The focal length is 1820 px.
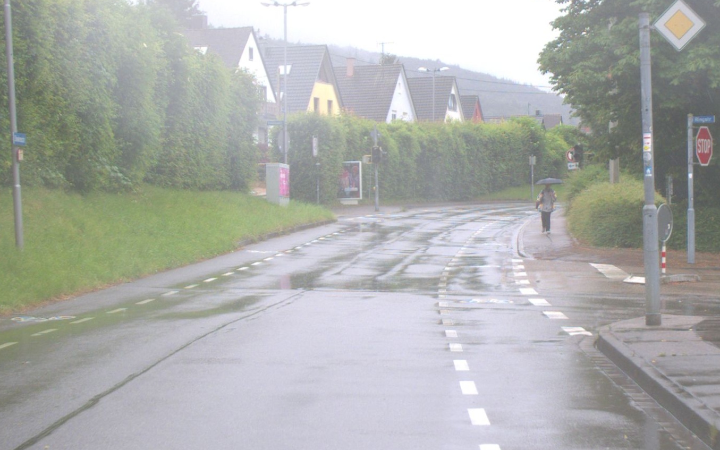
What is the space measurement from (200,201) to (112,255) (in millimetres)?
18883

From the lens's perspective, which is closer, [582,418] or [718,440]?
[718,440]

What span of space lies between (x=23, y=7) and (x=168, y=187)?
21327 mm

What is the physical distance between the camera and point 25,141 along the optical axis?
35.6 metres

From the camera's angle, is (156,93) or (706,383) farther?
(156,93)

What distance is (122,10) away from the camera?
1770 inches

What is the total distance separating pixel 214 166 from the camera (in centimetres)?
5900

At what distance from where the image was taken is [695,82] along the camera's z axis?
143 feet

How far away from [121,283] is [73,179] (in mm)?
12125

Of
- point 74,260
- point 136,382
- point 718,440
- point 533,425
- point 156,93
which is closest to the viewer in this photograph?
point 718,440

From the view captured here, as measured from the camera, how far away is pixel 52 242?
103ft

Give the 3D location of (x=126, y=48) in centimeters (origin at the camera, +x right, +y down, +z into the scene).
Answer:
(-586, -441, 4571)

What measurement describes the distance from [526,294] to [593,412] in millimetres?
14726

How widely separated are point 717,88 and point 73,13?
17.2m

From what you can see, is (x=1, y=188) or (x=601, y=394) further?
(x=1, y=188)

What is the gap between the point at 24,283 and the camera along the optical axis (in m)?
26.4

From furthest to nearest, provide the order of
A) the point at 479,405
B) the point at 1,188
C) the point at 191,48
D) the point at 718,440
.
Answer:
the point at 191,48, the point at 1,188, the point at 479,405, the point at 718,440

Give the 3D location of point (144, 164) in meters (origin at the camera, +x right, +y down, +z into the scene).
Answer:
(-5.70, -1.59, 48.21)

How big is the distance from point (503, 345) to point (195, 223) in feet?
86.4

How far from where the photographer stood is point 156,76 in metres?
48.1

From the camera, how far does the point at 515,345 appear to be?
58.9 ft

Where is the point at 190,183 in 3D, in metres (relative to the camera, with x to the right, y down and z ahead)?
(-5.13, -1.27, 55.16)

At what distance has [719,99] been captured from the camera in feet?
142
